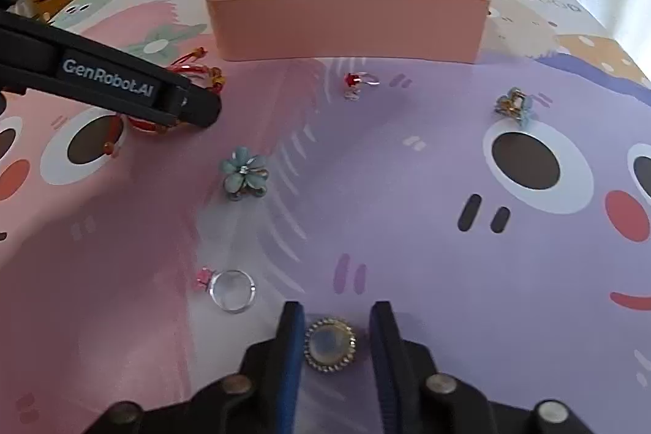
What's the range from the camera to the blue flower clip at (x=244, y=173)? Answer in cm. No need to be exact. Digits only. 16
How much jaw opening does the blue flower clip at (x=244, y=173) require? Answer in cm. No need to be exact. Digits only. 2
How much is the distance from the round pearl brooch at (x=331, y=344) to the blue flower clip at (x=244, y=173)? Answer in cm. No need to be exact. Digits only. 8
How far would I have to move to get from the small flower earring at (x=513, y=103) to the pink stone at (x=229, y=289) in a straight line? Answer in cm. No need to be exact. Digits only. 18
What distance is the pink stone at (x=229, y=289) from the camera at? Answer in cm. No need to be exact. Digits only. 14
